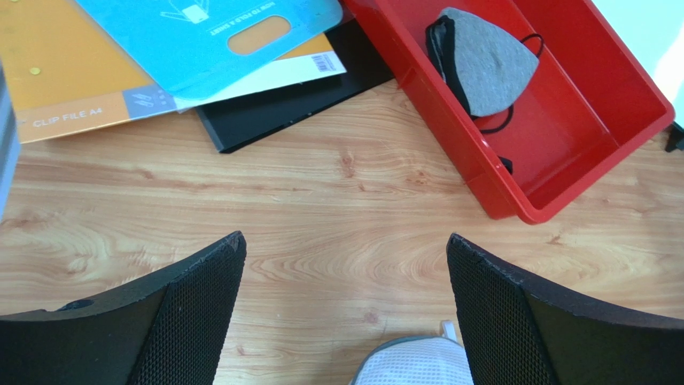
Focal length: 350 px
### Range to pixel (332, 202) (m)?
Pixel (332, 202) sits about 0.39 m away.

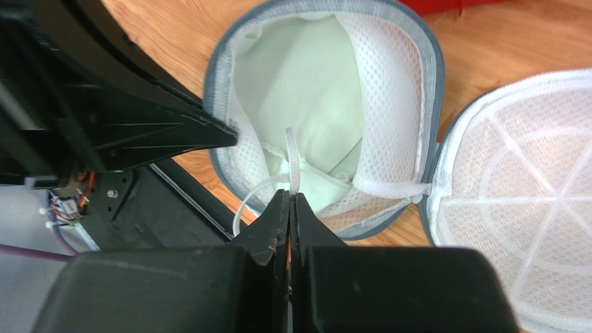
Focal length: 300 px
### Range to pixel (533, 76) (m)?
Pixel (533, 76) sits about 0.21 m away.

